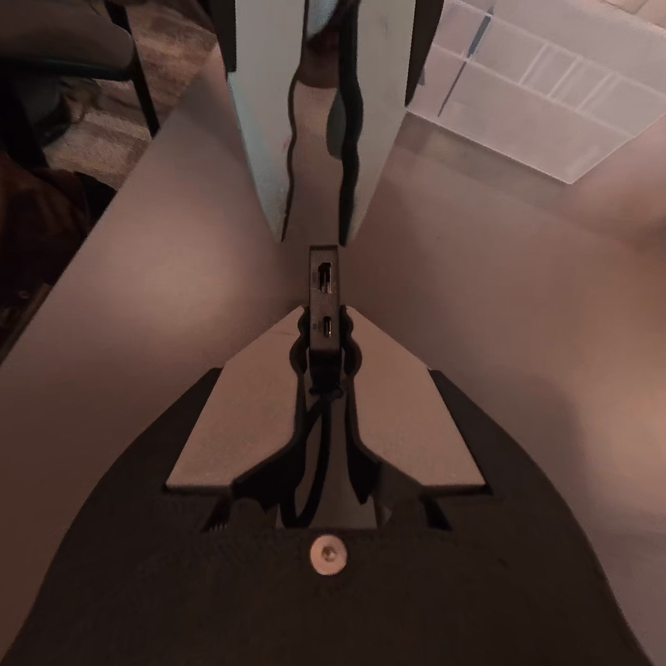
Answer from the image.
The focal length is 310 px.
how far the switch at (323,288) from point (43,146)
1479 millimeters.

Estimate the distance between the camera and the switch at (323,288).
135 millimeters.

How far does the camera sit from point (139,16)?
1402 millimeters.

